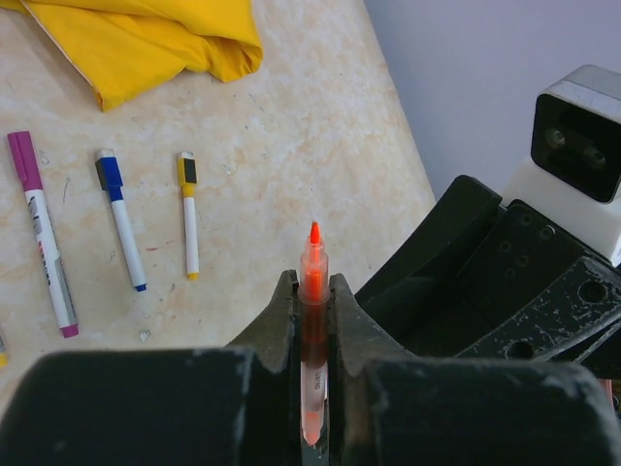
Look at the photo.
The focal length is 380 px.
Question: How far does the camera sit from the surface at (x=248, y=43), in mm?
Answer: 358mm.

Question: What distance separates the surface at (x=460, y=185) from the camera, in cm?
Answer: 18cm.

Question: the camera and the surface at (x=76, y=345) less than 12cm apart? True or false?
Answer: False.

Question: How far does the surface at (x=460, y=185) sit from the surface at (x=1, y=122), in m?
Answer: 0.29m.

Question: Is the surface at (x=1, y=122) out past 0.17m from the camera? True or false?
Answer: True.

